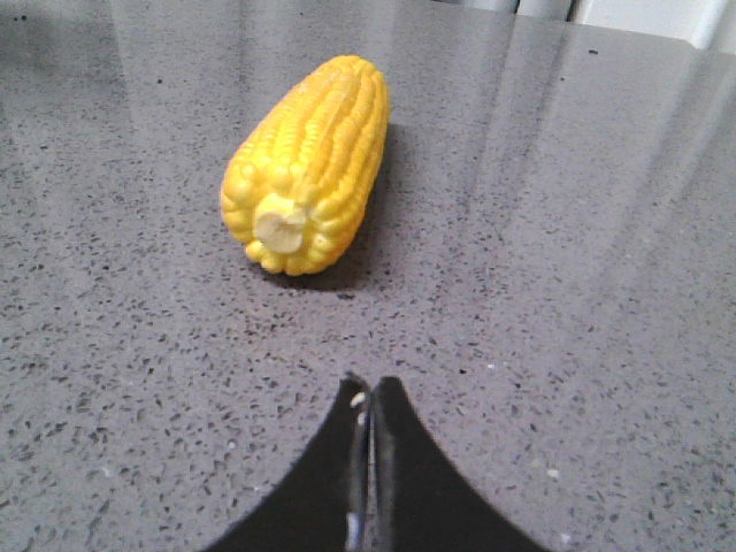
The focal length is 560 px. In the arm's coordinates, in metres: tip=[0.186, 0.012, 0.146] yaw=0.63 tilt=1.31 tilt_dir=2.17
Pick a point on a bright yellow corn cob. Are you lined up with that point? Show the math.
Bright yellow corn cob: at (297, 183)
Spot straight below the gripper: (361, 518)
Gap right in the picture ~ -0.024 m
Gap up in the picture ~ 0.086 m
Picture right, in the arm's axes = (cos(yaw), sin(yaw)) = (cos(0.63), sin(0.63)) = (0.808, 0.589)
Picture up, in the arm's axes = (-sin(yaw), cos(yaw)) = (-0.589, 0.808)
Move = gap right * picture right + gap up * picture up = -0.024 * (0.808, 0.589) + 0.086 * (-0.589, 0.808) = (-0.070, 0.055) m
Goal = tip + move = (0.186, 0.012) + (-0.070, 0.055) = (0.116, 0.067) m
Length of the move = sqrt((-0.070)**2 + 0.055**2) = 0.089 m
Lined up (within 0.02 m)? 0.089 >= 0.02, so no
